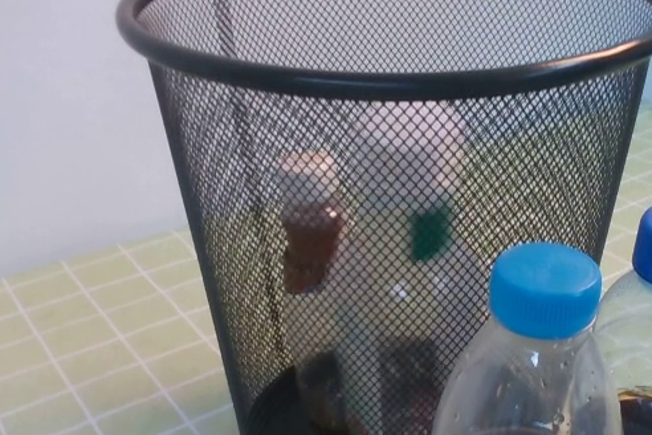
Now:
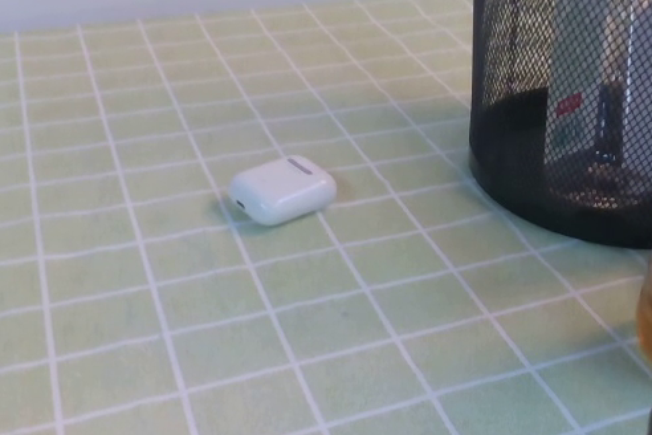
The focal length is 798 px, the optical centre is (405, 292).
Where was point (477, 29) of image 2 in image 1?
[225, 359]
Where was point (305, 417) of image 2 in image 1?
out of view
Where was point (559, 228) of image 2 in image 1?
out of view
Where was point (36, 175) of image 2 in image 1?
out of view
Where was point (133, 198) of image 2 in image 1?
out of view
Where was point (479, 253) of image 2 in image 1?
out of view
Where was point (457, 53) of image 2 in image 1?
hidden
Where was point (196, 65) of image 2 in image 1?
out of view
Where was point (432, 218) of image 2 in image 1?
out of view
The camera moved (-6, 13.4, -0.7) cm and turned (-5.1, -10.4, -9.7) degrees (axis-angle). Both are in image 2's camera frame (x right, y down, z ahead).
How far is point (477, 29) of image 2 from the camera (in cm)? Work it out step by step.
Match in image 1: (225, 359)
Lens distortion: small
With the camera's turn undone = (225, 359) rotated by (5.1, 10.4, 9.7) degrees = (370, 269)
Shift in y = 269 - 29 = 240 px
Pixels from centre = 269 - 292 = -23 px
Depth = (focal length · move down - pixels from centre · move ahead) / shift = (798 · 13.4 - (-23) · (-0.7)) / 240 = (10693.2 - 16.1) / 240 = 10677.1 / 240 = 44.5 cm
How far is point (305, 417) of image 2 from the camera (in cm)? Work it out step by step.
Match in image 1: out of view, so can't triangulate
Estimated depth ≈ 33.1 cm
